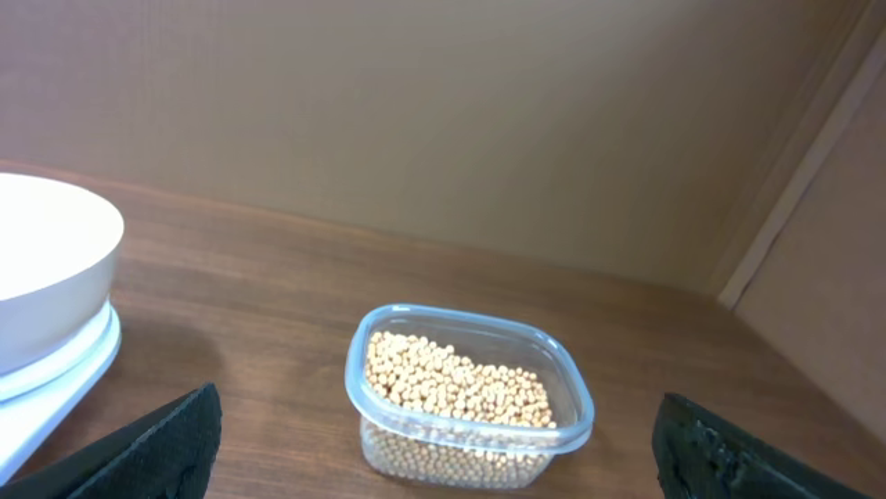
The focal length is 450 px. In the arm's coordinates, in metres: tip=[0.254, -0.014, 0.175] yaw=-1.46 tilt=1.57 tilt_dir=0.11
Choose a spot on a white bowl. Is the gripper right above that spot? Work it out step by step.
White bowl: pixel (60, 221)
Going straight down, the gripper lands: below the image
Gap right in the image ≈ -0.257 m
Gap up in the image ≈ 0.229 m
Image right, in the arm's axes = (cos(yaw), sin(yaw)) = (cos(-1.46), sin(-1.46)) = (0.111, -0.994)
Image up, in the arm's axes = (-sin(yaw), cos(yaw)) = (0.994, 0.111)
Move = gap right × image right + gap up × image up = -0.257 × (0.111, -0.994) + 0.229 × (0.994, 0.111) = (0.199, 0.281) m
Target = tip + move = (0.254, -0.014) + (0.199, 0.281) = (0.453, 0.267) m
Distance to move = √(0.199² + 0.281²) = 0.344 m
Lined up (within 0.02 m)? 0.344 ≥ 0.02, so no
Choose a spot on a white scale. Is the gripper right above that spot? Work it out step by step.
White scale: pixel (47, 386)
Going straight down, the gripper lands: below the image
Gap right in the image ≈ -0.197 m
Gap up in the image ≈ 0.131 m
Image right, in the arm's axes = (cos(yaw), sin(yaw)) = (cos(-1.46), sin(-1.46)) = (0.111, -0.994)
Image up, in the arm's axes = (-sin(yaw), cos(yaw)) = (0.994, 0.111)
Move = gap right × image right + gap up × image up = -0.197 × (0.111, -0.994) + 0.131 × (0.994, 0.111) = (0.108, 0.210) m
Target = tip + move = (0.254, -0.014) + (0.108, 0.210) = (0.362, 0.196) m
Distance to move = √(0.108² + 0.210²) = 0.236 m
Lined up (within 0.02 m)? 0.236 ≥ 0.02, so no
